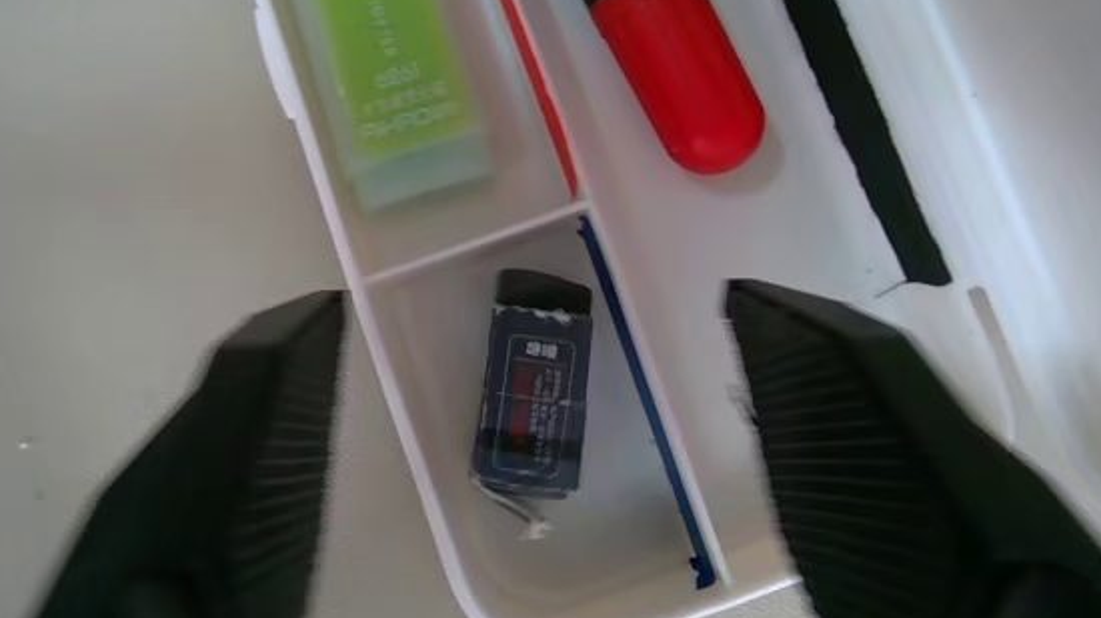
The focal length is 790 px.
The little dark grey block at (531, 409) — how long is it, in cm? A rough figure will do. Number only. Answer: 4
